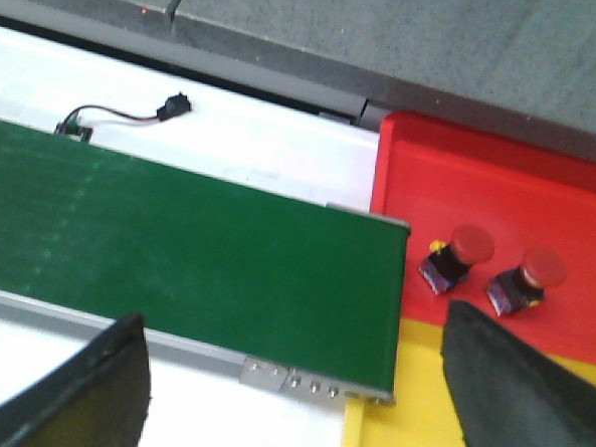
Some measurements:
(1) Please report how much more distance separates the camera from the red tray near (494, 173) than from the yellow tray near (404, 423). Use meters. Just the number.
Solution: 0.162
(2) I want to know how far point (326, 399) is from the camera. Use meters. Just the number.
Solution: 0.423
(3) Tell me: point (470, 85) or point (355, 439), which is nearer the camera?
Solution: point (355, 439)
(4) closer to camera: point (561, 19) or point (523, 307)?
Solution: point (523, 307)
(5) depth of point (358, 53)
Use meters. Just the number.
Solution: 0.511
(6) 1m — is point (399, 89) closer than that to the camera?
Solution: yes
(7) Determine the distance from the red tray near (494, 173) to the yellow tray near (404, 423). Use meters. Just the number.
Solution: 0.311
